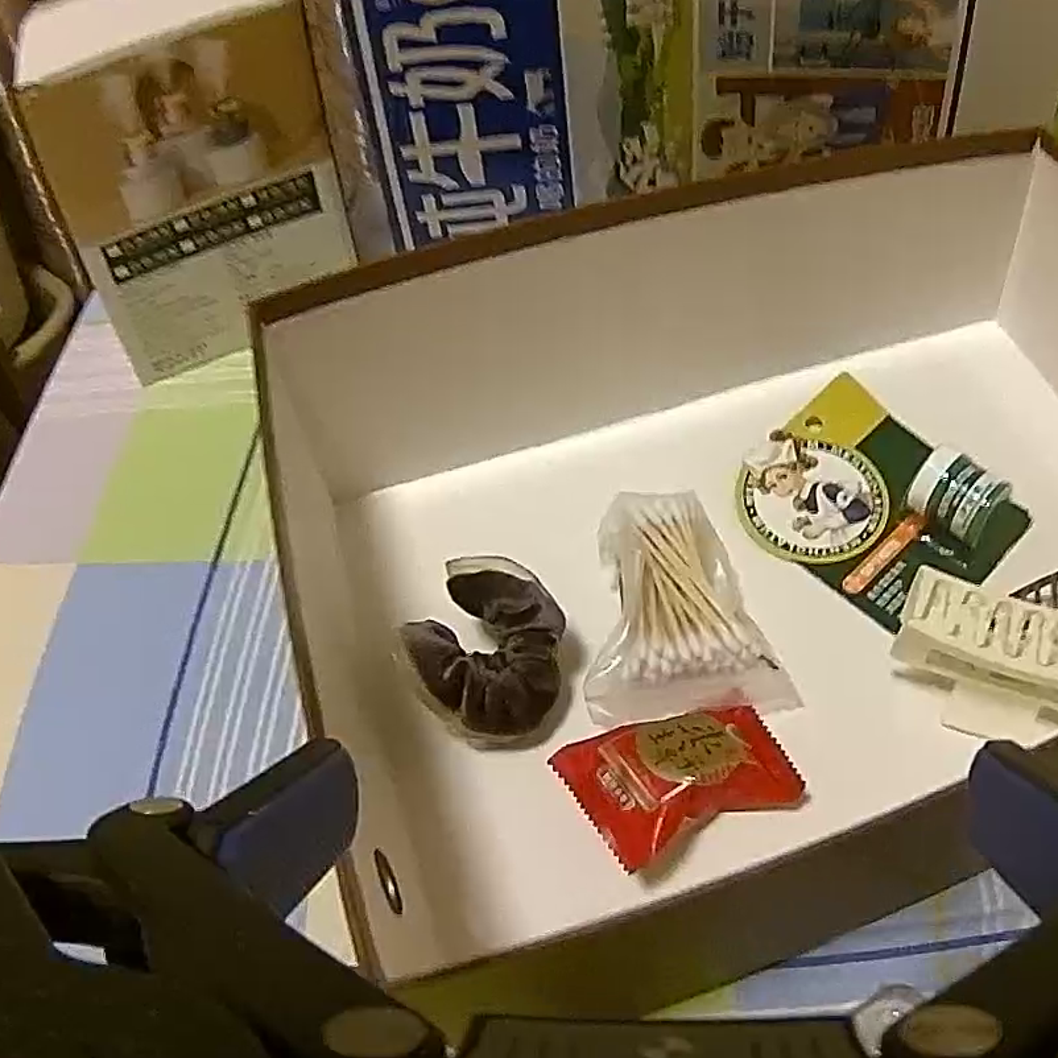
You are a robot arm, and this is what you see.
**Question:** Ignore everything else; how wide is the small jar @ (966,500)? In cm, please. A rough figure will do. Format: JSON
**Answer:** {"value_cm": 3}

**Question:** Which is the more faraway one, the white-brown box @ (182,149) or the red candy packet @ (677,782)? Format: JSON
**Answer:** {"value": "white-brown box"}

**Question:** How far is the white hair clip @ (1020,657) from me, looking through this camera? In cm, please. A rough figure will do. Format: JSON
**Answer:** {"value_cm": 31}

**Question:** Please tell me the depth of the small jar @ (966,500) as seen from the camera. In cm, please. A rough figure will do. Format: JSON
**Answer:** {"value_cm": 37}

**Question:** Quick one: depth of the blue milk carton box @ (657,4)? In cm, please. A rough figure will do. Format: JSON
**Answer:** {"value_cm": 38}

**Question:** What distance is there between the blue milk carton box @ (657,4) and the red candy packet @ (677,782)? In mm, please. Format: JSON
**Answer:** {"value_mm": 310}

